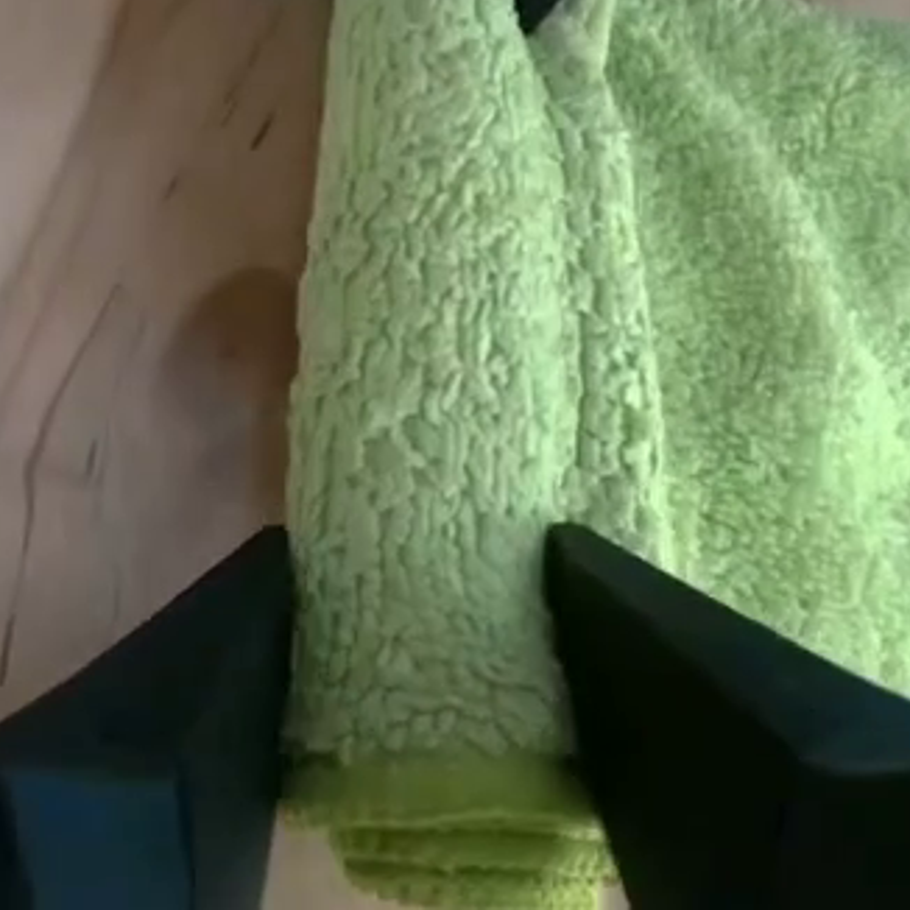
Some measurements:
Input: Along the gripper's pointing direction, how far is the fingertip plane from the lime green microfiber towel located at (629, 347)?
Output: 0.8in
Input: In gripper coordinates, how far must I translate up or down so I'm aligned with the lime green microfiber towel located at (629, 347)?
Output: 0.8in up
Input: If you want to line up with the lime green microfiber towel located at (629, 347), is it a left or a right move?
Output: right
